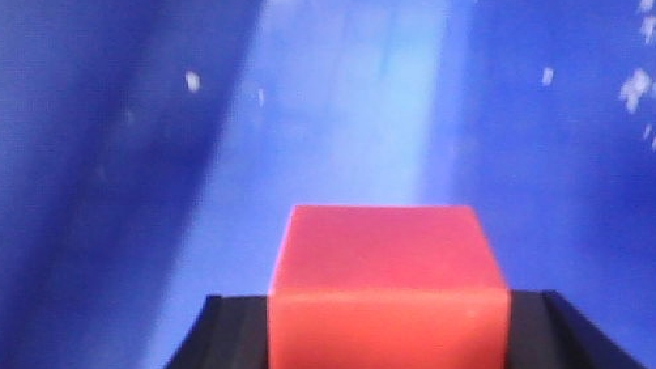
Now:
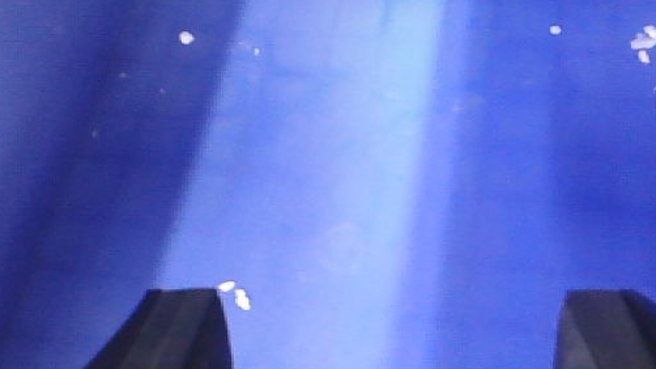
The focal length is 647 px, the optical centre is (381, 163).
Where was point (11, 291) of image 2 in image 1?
[13, 327]
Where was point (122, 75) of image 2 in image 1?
[129, 116]
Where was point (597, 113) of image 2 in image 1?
[589, 154]
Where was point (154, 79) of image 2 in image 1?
[160, 120]
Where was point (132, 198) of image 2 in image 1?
[136, 235]
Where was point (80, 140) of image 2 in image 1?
[86, 179]
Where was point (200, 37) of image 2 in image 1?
[205, 80]
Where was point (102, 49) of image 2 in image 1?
[111, 91]
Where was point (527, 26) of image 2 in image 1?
[520, 71]
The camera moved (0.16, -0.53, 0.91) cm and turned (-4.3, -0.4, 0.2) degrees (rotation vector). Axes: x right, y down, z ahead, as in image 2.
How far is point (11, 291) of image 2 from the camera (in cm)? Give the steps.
In image 1: (13, 327)
Lens distortion: small
Corrected for the turn = (13, 327) rotated by (4.3, 0.4, -0.2) degrees = (25, 277)
Disparity in x = 25 - 11 = 14 px
Pixels from centre = 25 - 381 = -356 px
Depth = (focal length * move right - pixels from centre * move ahead) / disparity = (647 * 0.16 - (-356) * 0.91) / 14 = (103.52 - (-323.96)) / 14 = 427.48 / 14 = 30.5 cm
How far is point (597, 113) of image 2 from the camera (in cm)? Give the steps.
In image 1: (589, 154)
Lens distortion: small
Corrected for the turn = (589, 154) rotated by (4.3, 0.4, -0.2) degrees = (595, 104)
Disparity in y = 104 - 113 = -9 px, too small to triangulate
Depth by eye ≈ 33.2 cm
